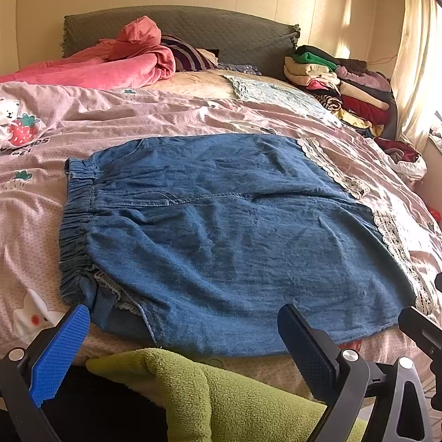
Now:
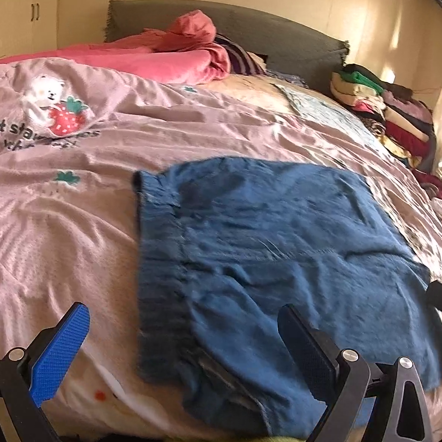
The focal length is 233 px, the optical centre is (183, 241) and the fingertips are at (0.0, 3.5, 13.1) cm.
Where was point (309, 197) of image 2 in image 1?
[220, 158]
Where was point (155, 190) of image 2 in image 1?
[80, 170]
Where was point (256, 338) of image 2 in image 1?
[137, 254]
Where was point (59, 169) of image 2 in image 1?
[16, 170]
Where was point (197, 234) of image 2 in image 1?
[106, 193]
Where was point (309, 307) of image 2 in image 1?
[200, 235]
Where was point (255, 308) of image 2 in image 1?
[141, 235]
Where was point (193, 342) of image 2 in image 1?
[89, 260]
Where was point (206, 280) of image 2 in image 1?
[103, 219]
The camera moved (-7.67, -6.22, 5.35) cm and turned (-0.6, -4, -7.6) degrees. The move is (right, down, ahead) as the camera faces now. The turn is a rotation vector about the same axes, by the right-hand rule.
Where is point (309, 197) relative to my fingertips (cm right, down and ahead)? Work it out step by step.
Match in image 1: (220, 158)
Lens distortion: too large to triangulate
Estimated depth ≈ 28.5 cm
Right of the camera ≈ 17.5 cm
Down from the camera ≈ -6.1 cm
From the fingertips = (right, down, depth) − fingertips = (17.5, -6.1, 28.5) − (0.0, 3.5, 13.1) = (17.5, -9.6, 15.4) cm
Between the fingers? no
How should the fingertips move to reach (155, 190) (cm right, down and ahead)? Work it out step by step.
Match in image 1: (80, 170)
Lens distortion: too large to triangulate
Estimated depth ≈ 23.4 cm
Right of the camera = (x − centre x) × depth ÷ focal length = (155 − 183) × 23.4 ÷ 233 = -2.8 cm
Down from the camera = (y − centre y) × depth ÷ focal length = (190 − 241) × 23.4 ÷ 233 = -5.1 cm
From the fingertips = (right, down, depth) − fingertips = (-2.8, -5.1, 23.4) − (0.0, 3.5, 13.1) = (-2.8, -8.6, 10.3) cm
Between the fingers? no
